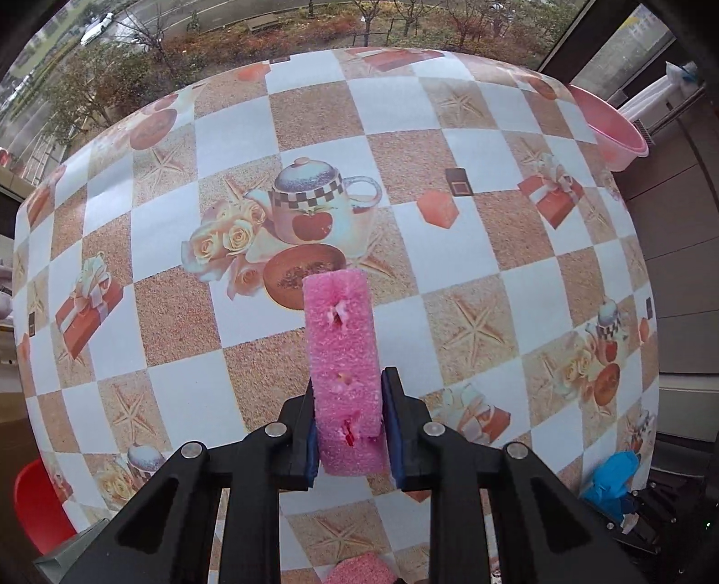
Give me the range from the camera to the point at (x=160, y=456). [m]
about 0.14 m
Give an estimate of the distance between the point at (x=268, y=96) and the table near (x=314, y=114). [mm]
about 46 mm
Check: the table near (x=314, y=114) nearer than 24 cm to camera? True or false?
true
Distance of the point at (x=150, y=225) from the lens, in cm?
about 17 cm
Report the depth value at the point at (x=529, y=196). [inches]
about 8 in
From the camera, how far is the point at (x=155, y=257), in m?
about 0.16 m
